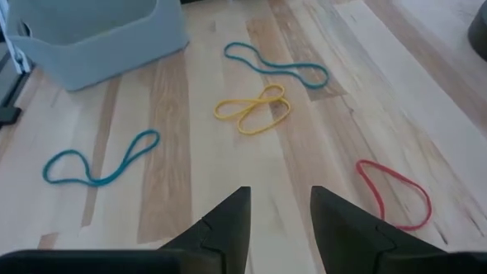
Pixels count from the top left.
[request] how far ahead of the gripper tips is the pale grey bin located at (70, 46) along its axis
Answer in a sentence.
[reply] Counting only the direction the gripper points, the pale grey bin is ahead of the jaw tips by 22.5 centimeters.
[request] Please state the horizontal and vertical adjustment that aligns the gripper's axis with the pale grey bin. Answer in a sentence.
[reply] To face the pale grey bin head-on, the hand should translate 22.1 centimeters to the left and 6.0 centimeters up.
